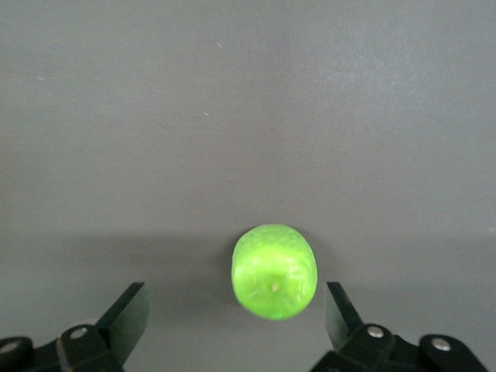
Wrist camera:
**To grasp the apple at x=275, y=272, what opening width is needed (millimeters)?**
I'd put it at 69 mm.

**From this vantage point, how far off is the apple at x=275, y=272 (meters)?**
That's 0.224 m.

